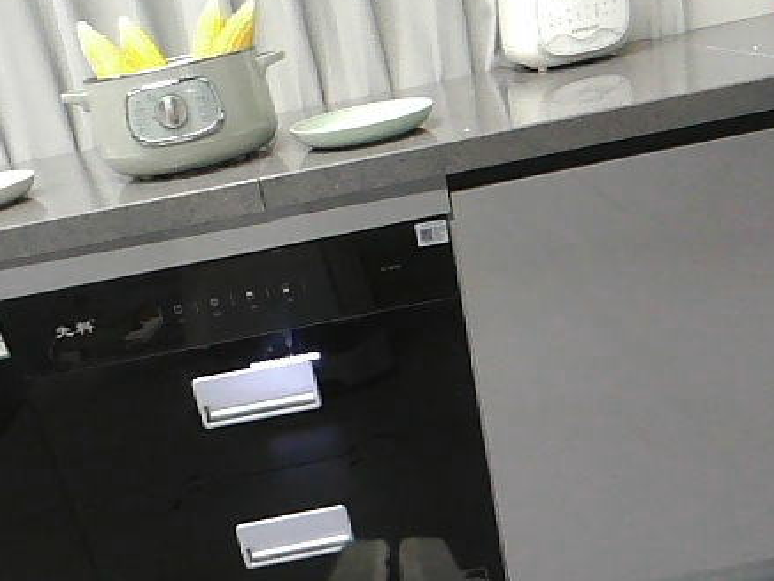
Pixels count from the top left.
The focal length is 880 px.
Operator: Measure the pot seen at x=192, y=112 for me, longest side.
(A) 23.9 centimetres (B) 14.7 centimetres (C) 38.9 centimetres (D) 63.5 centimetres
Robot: A
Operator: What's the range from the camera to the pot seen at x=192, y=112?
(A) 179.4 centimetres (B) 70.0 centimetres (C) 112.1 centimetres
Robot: C
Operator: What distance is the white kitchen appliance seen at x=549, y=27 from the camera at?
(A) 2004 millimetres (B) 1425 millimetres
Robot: B
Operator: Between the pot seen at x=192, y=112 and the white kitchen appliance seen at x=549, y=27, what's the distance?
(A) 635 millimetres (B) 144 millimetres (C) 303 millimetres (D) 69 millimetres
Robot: A
